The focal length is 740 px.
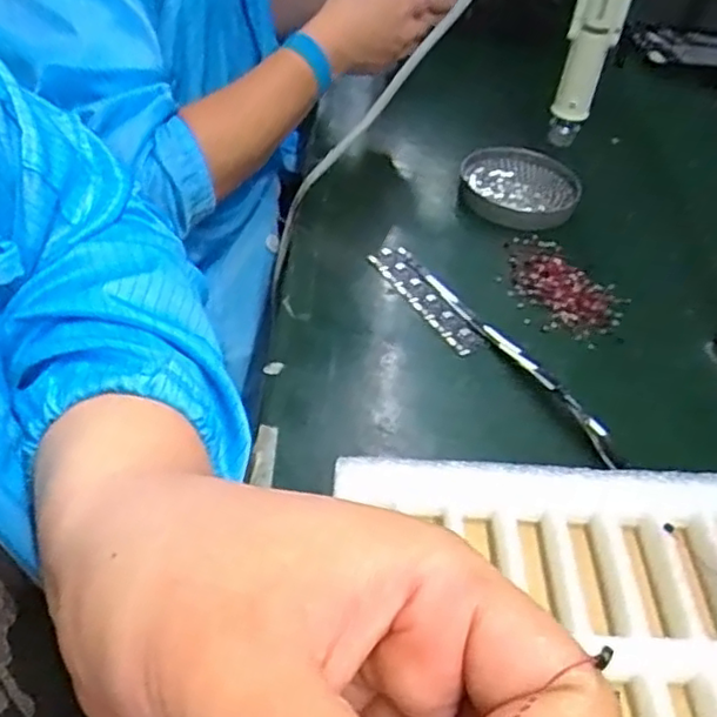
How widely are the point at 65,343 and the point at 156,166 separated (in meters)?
0.36

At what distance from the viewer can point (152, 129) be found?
59.3cm

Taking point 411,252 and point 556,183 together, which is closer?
point 411,252

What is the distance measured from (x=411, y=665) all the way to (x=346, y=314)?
1.478 ft

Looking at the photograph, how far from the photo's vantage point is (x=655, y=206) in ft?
2.46

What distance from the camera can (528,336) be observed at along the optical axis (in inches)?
23.67

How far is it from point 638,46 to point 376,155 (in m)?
0.68

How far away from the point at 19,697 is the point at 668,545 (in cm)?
27.4

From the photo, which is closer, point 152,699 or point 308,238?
point 152,699

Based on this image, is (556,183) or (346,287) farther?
(556,183)

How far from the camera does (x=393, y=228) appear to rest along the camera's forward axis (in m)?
0.68

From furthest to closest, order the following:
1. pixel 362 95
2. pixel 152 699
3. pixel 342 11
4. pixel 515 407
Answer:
pixel 362 95 → pixel 342 11 → pixel 515 407 → pixel 152 699

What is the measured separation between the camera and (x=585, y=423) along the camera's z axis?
1.659ft

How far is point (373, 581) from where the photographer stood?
0.490ft

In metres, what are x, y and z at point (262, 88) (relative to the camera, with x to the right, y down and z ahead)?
(-0.089, -0.252, 0.688)

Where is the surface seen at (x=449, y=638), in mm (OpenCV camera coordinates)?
(18, 56, 147)

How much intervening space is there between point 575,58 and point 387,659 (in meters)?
0.70

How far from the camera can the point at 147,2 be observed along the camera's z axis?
1.923 ft

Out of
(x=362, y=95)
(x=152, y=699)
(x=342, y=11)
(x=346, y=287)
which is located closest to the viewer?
(x=152, y=699)

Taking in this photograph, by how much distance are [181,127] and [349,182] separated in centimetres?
20.7

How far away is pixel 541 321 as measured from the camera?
60.6 cm

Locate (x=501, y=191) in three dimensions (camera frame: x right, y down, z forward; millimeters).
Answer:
(142, -167, 734)

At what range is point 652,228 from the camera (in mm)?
738
